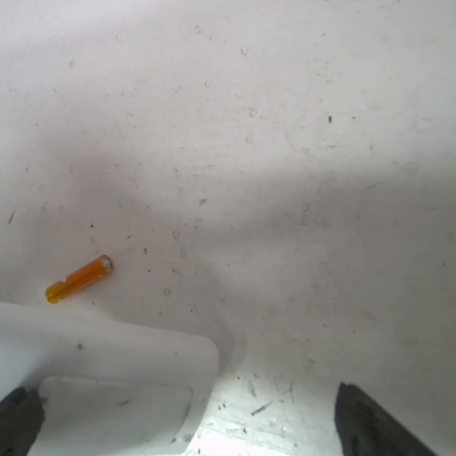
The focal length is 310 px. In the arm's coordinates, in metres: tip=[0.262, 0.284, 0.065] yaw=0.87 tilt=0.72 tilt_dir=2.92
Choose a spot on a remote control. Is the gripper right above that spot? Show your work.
Remote control: at (82, 350)
Going straight down, the gripper lands at: (228, 357)
Gap right in the image ≈ -0.033 m
Gap up in the image ≈ 0.013 m
Image right, in the arm's axes = (cos(yaw), sin(yaw)) = (cos(0.87), sin(0.87)) = (0.645, 0.764)
Image up, in the arm's axes = (-sin(yaw), cos(yaw)) = (-0.764, 0.645)
Move = gap right × image right + gap up × image up = -0.033 × (0.645, 0.764) + 0.013 × (-0.764, 0.645) = (-0.031, -0.017) m
Goal = tip + move = (0.262, 0.284) + (-0.031, -0.017) = (0.231, 0.267) m
Distance to move = √((-0.031)² + (-0.017)²) = 0.035 m
Lined up (within 0.02 m)? 0.035 ≥ 0.02, so no
